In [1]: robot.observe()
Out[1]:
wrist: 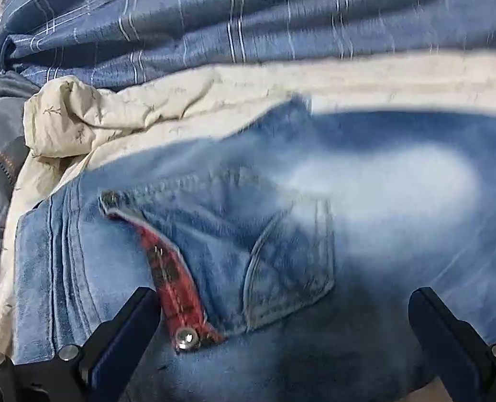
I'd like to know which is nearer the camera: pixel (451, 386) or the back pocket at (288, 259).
pixel (451, 386)
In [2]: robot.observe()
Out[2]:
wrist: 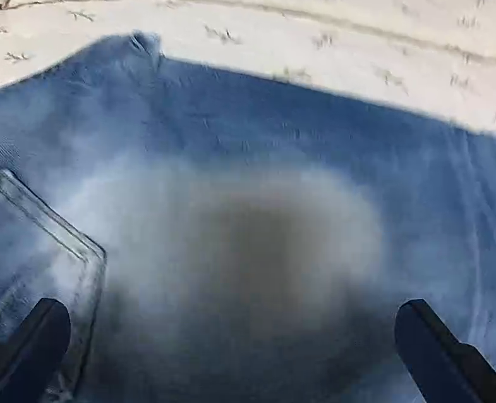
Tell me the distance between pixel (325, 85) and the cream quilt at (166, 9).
12.0 centimeters
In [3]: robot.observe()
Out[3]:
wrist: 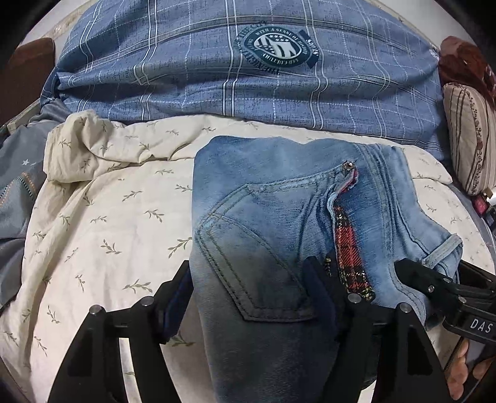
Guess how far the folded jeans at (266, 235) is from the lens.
11.1 centimeters
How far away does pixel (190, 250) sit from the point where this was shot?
14.9 centimeters
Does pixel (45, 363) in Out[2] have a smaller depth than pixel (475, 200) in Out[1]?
yes
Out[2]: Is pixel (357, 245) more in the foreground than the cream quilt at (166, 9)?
yes
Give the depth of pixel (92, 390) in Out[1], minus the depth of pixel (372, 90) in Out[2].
-16.3 centimeters
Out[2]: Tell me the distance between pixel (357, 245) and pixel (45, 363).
13.1 centimeters
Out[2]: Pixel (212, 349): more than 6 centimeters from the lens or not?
yes
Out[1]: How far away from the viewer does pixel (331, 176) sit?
19.1 centimeters
